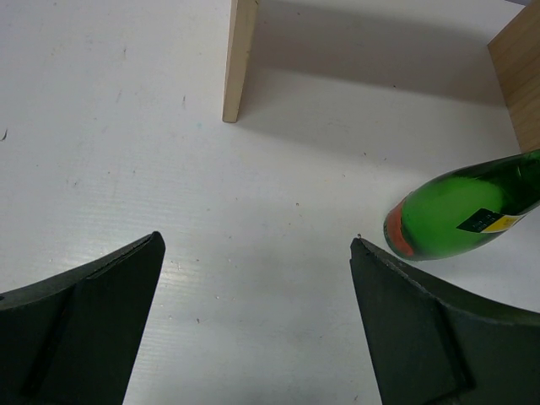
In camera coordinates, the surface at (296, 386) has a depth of 10.7 in.
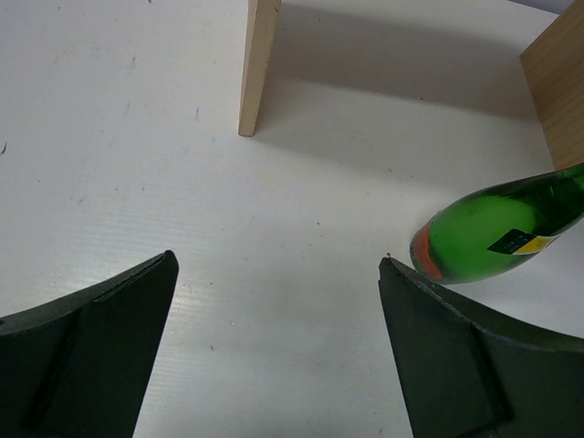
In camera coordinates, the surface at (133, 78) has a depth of 13.8 in.
